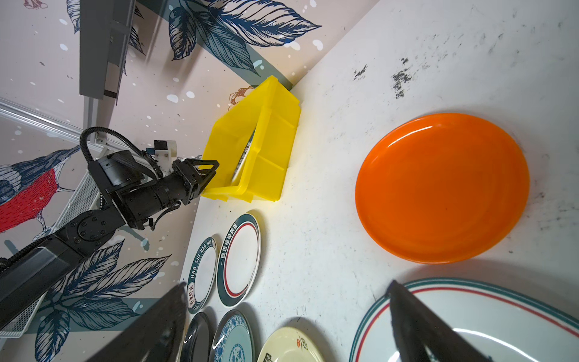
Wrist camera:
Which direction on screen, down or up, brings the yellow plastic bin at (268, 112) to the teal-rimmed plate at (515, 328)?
Down
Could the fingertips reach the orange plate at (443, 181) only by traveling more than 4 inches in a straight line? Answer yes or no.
Yes
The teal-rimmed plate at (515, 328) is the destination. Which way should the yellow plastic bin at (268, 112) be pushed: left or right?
Right
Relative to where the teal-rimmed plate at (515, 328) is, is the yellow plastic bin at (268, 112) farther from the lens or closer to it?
Farther
